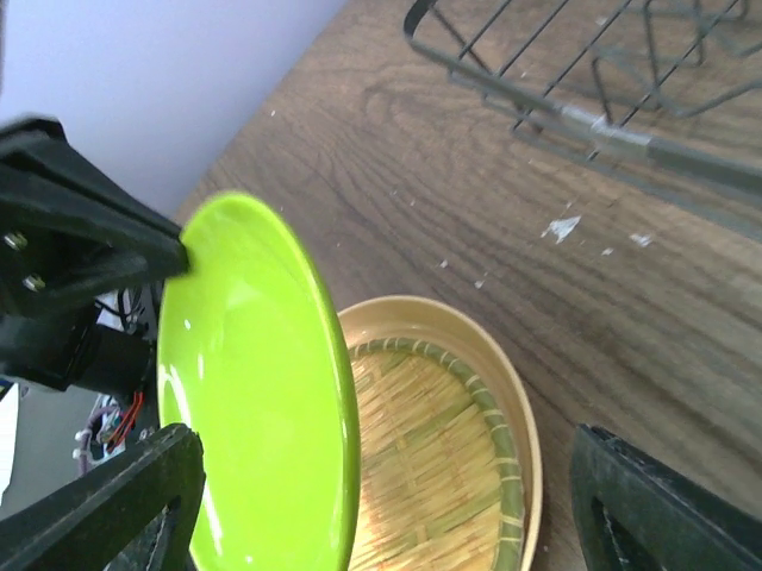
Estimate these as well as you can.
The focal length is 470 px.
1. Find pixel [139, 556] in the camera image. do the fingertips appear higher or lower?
higher
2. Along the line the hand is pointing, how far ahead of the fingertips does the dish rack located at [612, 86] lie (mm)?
~246 mm
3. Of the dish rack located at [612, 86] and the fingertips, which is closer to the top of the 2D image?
the dish rack located at [612, 86]
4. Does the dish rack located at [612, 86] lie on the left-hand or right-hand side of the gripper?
right
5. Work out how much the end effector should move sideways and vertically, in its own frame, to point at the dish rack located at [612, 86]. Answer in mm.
right 143 mm, up 63 mm
